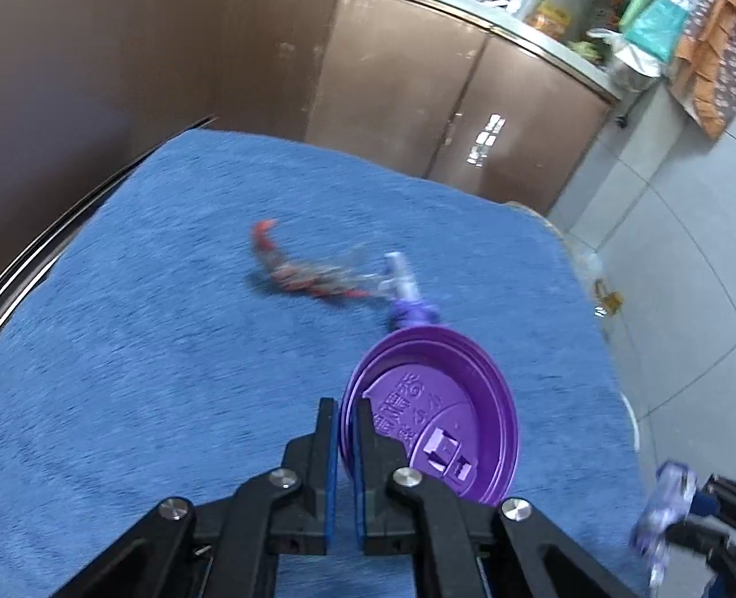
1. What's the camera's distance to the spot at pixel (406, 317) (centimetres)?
It's about 27.5 cm away.
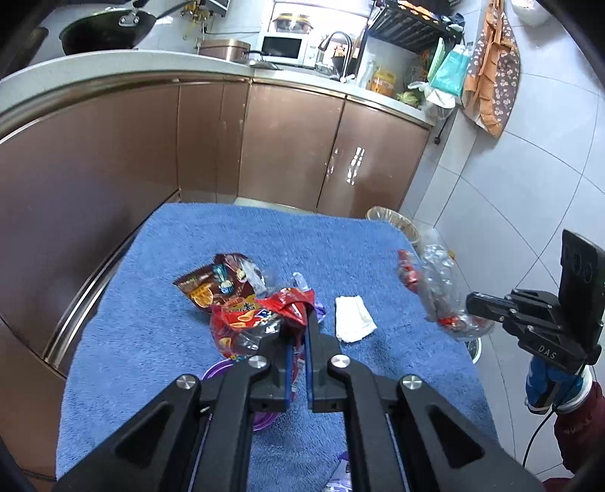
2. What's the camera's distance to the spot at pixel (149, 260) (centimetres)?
It's about 33.0 cm away.
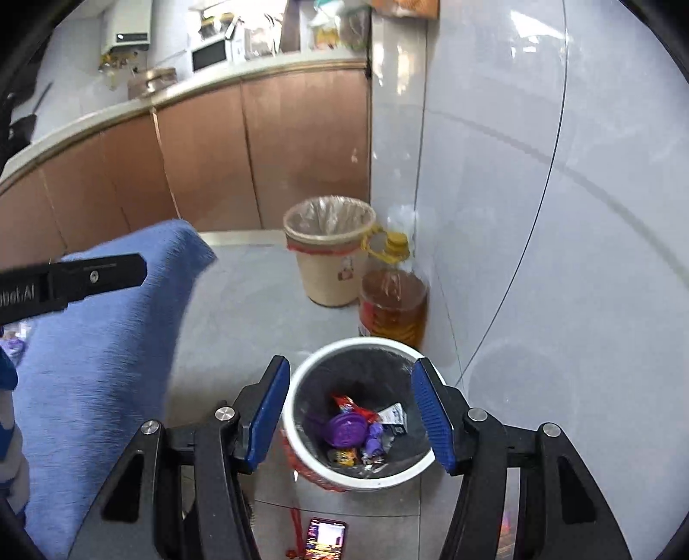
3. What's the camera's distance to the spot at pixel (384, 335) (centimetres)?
It's about 61.9 cm away.
